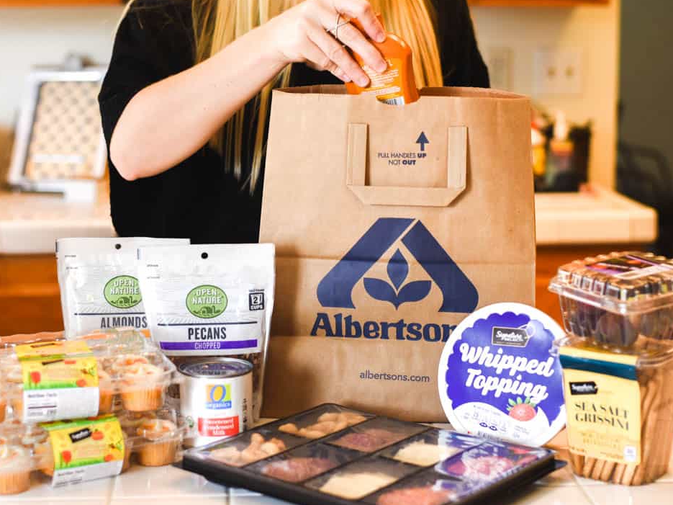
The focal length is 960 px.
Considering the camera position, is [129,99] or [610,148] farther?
[610,148]

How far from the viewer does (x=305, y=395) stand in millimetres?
1044

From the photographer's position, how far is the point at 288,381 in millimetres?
1045

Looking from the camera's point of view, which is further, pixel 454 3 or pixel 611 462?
pixel 454 3

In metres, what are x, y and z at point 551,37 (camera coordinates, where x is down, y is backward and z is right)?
(-0.65, -2.90, 0.65)

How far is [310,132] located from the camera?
102 cm

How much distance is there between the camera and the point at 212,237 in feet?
4.61

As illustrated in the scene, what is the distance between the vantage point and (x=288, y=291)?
1043 millimetres

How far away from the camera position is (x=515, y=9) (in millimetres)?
2893

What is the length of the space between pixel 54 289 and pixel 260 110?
117 cm

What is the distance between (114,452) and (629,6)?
4700 millimetres

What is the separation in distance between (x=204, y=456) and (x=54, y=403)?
0.14 meters

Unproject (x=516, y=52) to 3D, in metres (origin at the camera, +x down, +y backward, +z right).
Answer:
(-0.60, -2.90, 0.54)

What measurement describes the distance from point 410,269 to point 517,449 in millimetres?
227

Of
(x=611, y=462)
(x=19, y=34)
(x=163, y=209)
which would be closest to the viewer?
(x=611, y=462)

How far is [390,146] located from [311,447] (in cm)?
33

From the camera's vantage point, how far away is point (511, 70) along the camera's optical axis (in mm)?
2895

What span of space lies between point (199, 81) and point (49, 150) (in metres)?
1.62

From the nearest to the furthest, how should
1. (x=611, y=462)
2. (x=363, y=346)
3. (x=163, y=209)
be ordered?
(x=611, y=462), (x=363, y=346), (x=163, y=209)

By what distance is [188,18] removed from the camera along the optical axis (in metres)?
1.37

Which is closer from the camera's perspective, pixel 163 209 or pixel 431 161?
pixel 431 161

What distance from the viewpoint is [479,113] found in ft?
3.31

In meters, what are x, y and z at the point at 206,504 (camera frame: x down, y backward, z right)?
(0.22, -0.84, -0.11)
